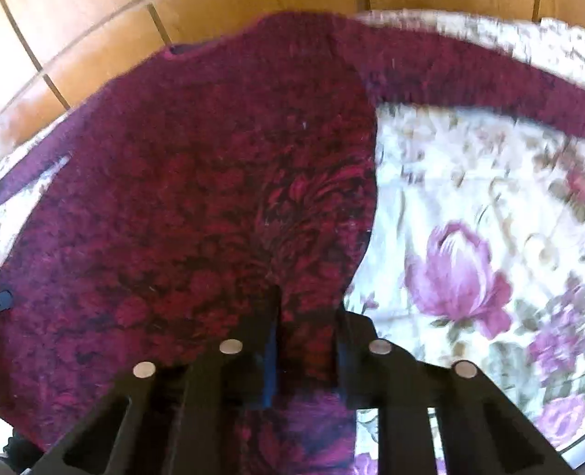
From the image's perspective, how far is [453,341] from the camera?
5.00 inches

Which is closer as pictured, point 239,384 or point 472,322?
point 239,384

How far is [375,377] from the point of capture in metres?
0.066

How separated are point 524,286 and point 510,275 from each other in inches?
0.52

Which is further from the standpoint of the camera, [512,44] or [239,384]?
[512,44]

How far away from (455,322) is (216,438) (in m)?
0.136

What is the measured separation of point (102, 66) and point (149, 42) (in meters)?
0.143

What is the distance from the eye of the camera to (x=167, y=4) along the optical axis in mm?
357

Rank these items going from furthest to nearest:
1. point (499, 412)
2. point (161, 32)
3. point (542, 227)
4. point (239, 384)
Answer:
1. point (161, 32)
2. point (542, 227)
3. point (239, 384)
4. point (499, 412)

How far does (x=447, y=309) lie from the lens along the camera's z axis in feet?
0.444

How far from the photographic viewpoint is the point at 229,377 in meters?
0.068

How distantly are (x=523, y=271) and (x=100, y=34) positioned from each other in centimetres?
75.4

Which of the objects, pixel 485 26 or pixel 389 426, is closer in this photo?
pixel 389 426

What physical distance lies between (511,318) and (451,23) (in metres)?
0.449

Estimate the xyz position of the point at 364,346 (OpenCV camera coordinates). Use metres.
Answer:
(0.020, 0.031, 0.073)

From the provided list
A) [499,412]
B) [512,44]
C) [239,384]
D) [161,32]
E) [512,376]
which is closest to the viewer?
[499,412]

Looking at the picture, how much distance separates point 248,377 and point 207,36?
58.3cm

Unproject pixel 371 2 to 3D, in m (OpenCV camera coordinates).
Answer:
(0.140, -0.425, 0.367)

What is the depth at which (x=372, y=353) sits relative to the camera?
7.0 cm

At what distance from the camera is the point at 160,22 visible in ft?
1.273

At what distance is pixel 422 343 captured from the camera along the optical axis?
13.1cm

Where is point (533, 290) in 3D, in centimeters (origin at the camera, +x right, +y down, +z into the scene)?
(14.5, 3.5, 12.3)

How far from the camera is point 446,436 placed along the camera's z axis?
0.159 feet
